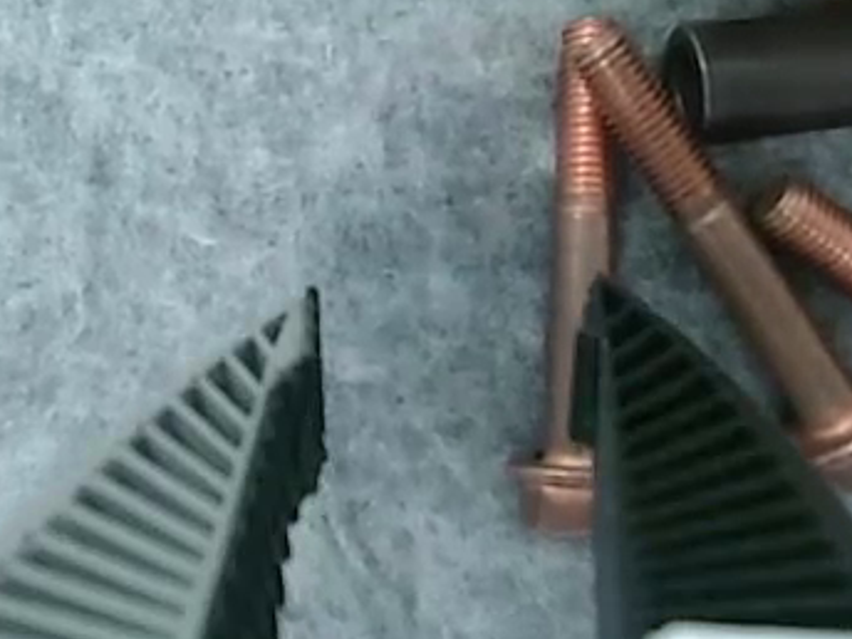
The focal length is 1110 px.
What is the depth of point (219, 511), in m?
0.098
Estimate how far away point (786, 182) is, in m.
0.159
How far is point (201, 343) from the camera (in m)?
0.164
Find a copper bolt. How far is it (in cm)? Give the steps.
Location: (556, 476)
Edges: (549, 530), (587, 91)
Span in pixels = √((587 − 549)² + (530 − 91)²) = 441 px
Physical span ≈ 6.2 cm
Distance = focal length × physical span / span in pixels = 1110 × 6.2 / 441 = 15.6 cm
